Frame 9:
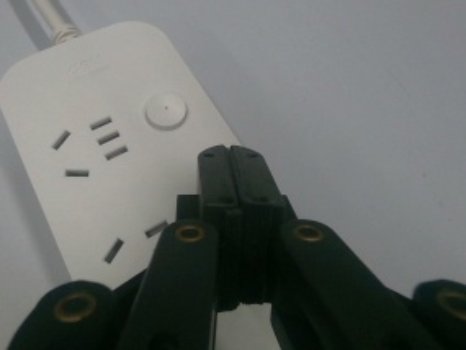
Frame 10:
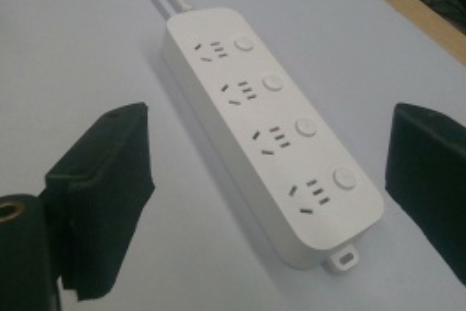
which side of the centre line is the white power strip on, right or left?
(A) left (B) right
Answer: B
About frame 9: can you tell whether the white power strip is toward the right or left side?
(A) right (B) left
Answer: B
